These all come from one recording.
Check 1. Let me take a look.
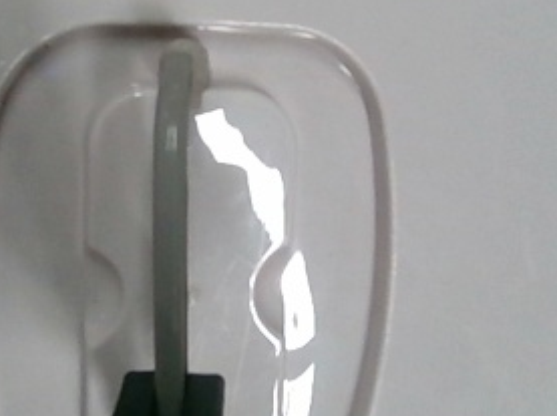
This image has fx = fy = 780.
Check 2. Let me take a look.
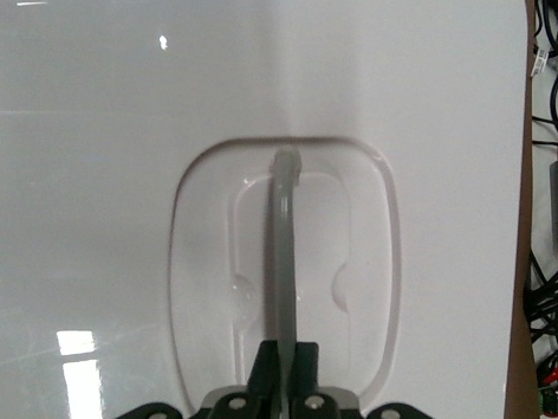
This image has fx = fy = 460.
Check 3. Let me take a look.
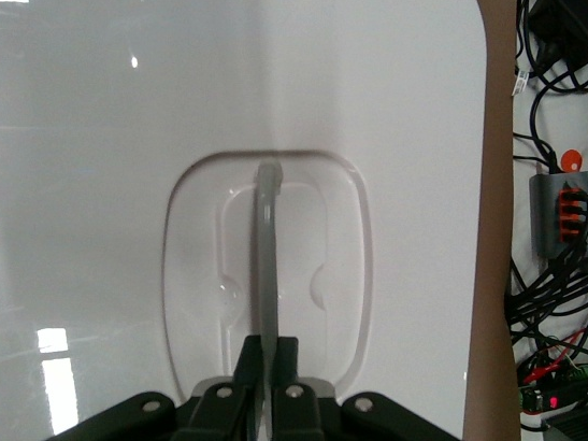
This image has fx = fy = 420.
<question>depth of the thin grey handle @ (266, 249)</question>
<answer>14.9 cm</answer>
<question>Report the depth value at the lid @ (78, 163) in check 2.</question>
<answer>18.0 cm</answer>
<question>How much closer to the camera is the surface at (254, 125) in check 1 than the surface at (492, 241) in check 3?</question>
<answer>23.0 cm</answer>
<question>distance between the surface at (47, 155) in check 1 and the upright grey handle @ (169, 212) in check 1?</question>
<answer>5.7 cm</answer>
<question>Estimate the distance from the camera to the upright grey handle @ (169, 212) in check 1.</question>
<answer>15.9 cm</answer>
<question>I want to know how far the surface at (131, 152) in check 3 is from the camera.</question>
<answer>16.7 cm</answer>
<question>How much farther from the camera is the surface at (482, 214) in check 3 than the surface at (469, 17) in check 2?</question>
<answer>25.2 cm</answer>
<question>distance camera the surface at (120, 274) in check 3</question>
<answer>17.4 cm</answer>
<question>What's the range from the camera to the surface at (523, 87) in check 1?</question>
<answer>25.7 cm</answer>
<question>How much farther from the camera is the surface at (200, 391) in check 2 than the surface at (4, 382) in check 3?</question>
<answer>3.1 cm</answer>
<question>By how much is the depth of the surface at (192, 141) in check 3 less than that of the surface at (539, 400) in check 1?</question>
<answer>11.4 cm</answer>
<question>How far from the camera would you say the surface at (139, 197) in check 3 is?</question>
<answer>17.1 cm</answer>
